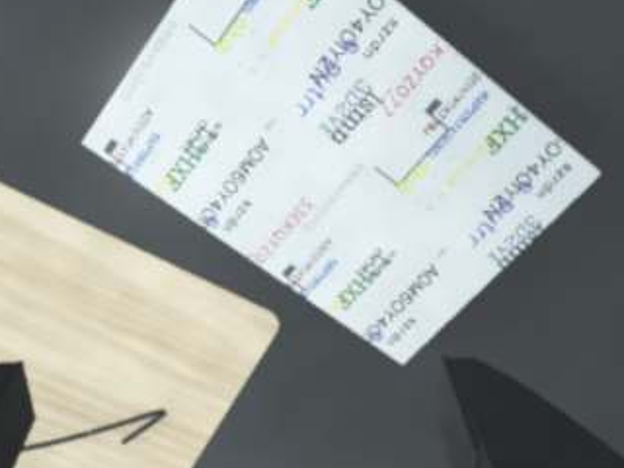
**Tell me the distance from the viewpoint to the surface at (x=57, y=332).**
38.4 centimeters

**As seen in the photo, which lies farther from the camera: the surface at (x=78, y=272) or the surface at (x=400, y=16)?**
the surface at (x=78, y=272)

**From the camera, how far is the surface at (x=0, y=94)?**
32.6 centimeters

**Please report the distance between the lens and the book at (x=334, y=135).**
31.5 centimeters

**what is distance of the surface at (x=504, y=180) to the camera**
32.6 centimeters

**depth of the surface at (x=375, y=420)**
41.2 centimeters

